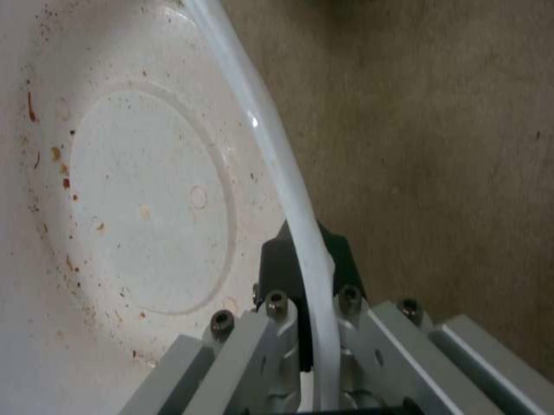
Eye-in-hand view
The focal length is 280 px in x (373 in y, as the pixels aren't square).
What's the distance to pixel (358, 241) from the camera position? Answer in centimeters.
Approximately 71.7 centimeters
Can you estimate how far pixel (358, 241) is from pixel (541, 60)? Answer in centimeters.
Approximately 46.3 centimeters
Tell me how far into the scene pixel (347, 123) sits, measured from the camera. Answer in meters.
Approximately 0.696 meters
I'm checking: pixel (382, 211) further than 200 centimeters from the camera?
No
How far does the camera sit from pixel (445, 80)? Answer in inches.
Approximately 24.3 inches
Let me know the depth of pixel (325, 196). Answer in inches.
Approximately 28.8 inches
